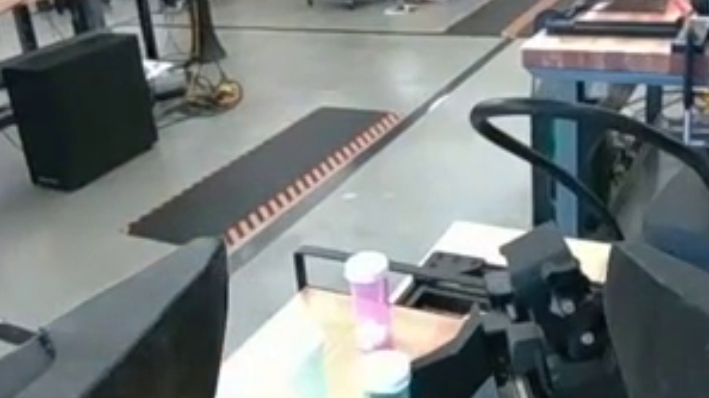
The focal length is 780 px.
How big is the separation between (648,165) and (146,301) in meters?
2.685

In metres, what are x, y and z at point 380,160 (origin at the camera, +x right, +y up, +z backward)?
(0.110, 0.162, -3.215)

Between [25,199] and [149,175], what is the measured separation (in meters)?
0.504

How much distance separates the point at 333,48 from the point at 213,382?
4751 mm

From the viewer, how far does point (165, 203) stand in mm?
3026

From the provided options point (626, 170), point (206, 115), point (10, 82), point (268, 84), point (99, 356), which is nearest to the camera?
point (99, 356)

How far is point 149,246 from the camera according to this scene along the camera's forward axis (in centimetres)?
274.1

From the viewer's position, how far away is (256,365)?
50.4cm

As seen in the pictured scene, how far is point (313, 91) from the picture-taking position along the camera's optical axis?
4.044 metres

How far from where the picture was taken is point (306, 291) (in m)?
0.579

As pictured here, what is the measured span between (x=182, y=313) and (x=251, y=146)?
11.267 ft

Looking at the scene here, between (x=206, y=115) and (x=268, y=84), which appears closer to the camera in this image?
(x=206, y=115)

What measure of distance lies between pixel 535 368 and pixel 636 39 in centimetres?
144.2

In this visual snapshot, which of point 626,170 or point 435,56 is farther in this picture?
point 435,56

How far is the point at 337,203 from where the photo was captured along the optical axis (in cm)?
289.7

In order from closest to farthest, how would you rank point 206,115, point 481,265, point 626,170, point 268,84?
point 481,265
point 626,170
point 206,115
point 268,84

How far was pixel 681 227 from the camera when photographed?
36.1 cm

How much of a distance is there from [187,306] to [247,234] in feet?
8.840

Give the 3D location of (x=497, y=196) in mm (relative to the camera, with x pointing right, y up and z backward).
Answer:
(522, 12, -2821)

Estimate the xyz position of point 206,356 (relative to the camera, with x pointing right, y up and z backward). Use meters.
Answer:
(-0.018, -0.019, -0.094)

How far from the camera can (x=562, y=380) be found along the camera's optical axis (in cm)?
37.3

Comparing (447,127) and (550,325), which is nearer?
(550,325)

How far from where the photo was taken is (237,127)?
12.199ft
